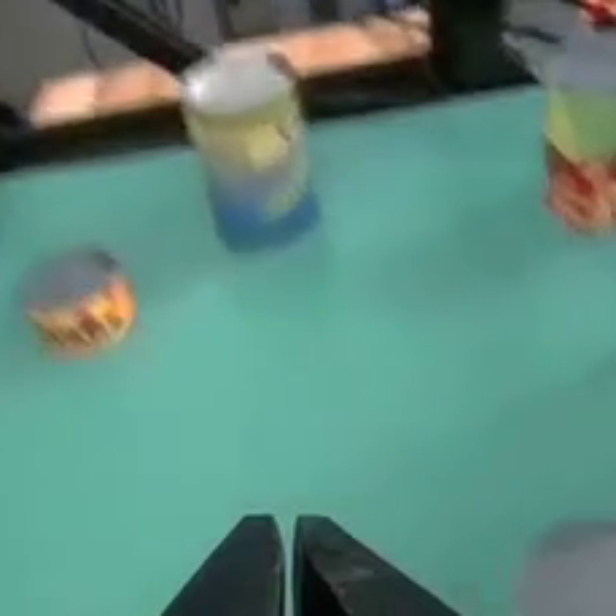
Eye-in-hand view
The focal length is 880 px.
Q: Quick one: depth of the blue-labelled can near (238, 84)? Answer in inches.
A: About 20.0 inches from the camera.
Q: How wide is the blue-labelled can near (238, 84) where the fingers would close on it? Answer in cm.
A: Somewhere near 6.1 centimeters.
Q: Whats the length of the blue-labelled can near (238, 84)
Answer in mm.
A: 117 millimeters, roughly.
